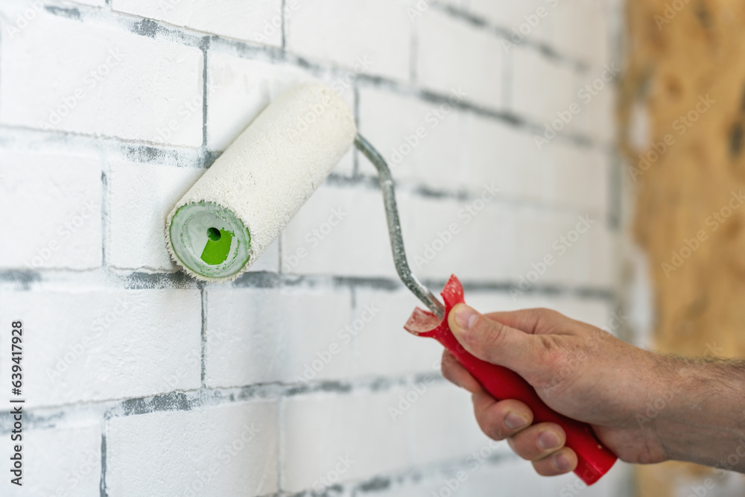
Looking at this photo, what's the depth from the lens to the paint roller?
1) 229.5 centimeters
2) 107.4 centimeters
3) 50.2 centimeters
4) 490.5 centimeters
3
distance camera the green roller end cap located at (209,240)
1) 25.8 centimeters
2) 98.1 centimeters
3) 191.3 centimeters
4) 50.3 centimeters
4
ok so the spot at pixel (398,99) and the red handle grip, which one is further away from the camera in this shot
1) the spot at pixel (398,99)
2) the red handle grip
1
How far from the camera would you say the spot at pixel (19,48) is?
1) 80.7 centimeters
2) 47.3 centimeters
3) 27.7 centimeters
2
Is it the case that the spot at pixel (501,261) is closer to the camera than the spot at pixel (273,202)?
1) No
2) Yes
1
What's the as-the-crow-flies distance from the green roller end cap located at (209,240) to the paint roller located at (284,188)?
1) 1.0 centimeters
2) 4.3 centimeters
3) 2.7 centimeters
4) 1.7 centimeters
2
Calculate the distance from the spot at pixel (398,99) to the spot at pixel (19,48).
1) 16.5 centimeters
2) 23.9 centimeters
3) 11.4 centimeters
2
